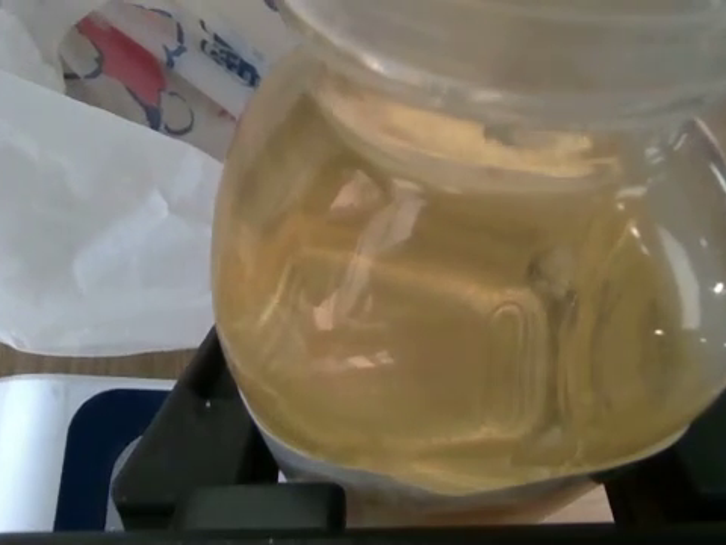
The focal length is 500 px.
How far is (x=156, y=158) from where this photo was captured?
0.133 meters

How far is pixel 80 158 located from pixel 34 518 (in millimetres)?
117

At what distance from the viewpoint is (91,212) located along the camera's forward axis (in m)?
0.127

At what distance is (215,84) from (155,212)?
15.4cm

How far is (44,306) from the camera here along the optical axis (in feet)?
0.401

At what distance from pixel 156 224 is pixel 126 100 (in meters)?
0.111

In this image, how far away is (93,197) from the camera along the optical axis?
0.125 meters

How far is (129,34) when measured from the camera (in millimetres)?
228

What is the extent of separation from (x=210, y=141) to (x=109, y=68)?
2.12 inches

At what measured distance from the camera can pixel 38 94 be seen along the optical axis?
113 millimetres

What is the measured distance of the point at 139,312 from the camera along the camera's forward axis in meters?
0.138

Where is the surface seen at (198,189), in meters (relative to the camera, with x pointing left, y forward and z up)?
(0.047, 0.143, 0.024)

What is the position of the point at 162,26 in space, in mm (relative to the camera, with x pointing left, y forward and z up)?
(97, 243, 120)

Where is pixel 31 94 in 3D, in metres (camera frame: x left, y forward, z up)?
(0.074, 0.112, 0.040)

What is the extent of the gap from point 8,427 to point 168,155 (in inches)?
4.15

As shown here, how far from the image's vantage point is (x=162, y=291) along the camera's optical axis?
0.143 metres

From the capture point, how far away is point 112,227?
132 mm

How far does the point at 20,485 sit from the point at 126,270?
8.4cm
